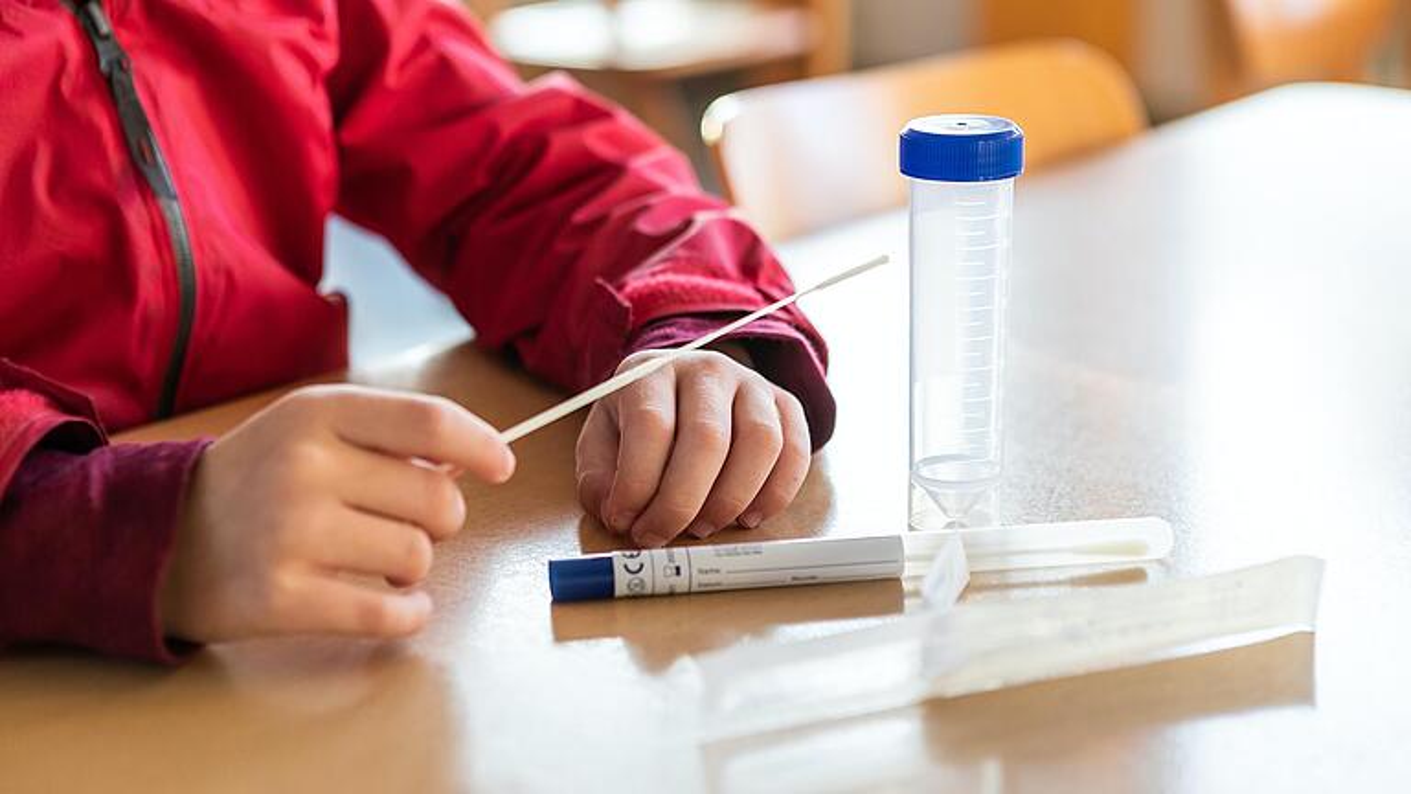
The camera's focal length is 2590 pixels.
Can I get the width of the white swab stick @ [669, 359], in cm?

0.3

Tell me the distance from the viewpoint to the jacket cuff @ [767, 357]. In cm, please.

82.4

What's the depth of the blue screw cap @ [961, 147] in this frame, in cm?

70.0

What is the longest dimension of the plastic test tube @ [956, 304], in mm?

117

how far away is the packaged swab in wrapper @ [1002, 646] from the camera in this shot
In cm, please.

66.6

